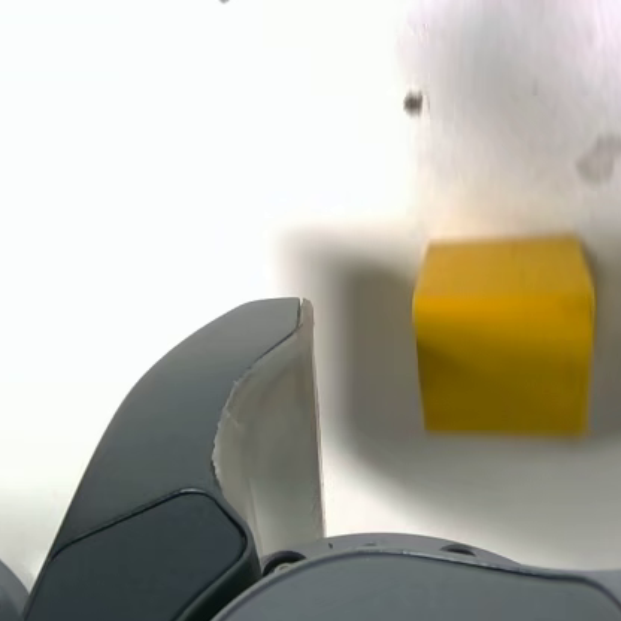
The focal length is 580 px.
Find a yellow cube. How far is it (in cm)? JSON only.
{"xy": [505, 309], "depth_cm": 13.5}
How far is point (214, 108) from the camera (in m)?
0.169
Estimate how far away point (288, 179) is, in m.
0.174
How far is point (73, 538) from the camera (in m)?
0.071
